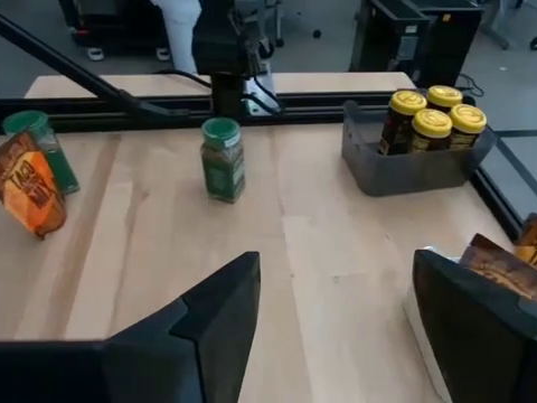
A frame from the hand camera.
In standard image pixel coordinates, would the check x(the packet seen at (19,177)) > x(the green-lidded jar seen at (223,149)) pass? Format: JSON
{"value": "no"}
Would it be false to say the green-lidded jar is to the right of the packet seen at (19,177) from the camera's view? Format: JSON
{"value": "no"}
